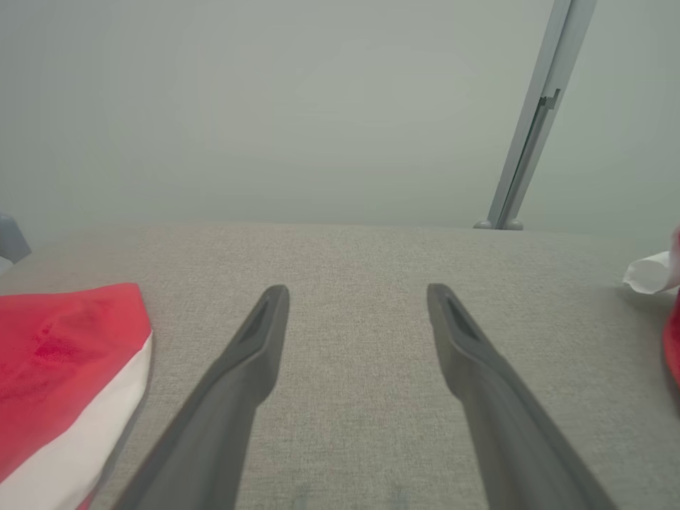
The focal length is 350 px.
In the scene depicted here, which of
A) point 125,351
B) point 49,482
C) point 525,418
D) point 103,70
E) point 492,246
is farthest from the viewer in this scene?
point 103,70

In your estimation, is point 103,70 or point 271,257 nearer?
point 271,257

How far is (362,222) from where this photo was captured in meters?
0.722

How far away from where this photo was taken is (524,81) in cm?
59.0

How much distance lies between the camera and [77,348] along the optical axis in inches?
8.16

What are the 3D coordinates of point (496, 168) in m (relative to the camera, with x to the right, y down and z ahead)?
(0.308, -0.172, 0.674)

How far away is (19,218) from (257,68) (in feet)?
1.787

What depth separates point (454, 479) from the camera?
0.173 meters

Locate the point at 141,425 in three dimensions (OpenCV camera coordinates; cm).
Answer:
(-11.3, 9.7, 19.8)

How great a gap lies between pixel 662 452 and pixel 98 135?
80.0 cm

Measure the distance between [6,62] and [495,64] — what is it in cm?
76.5

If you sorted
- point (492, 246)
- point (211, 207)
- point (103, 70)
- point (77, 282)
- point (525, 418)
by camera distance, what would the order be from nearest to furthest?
point (525, 418) < point (77, 282) < point (492, 246) < point (103, 70) < point (211, 207)

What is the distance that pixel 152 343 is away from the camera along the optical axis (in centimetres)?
25.0

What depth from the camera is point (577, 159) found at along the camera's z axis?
0.672 meters

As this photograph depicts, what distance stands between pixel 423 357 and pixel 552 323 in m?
0.122

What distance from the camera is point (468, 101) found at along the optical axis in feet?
1.986

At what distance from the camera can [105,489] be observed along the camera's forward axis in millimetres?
169

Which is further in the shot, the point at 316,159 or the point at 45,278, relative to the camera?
the point at 316,159

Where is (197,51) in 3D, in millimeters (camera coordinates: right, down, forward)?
(-216, -310, 550)

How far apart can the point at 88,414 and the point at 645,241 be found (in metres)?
0.605

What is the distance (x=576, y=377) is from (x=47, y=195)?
848 millimetres

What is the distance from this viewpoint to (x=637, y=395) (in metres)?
0.213

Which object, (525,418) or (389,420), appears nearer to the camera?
(525,418)
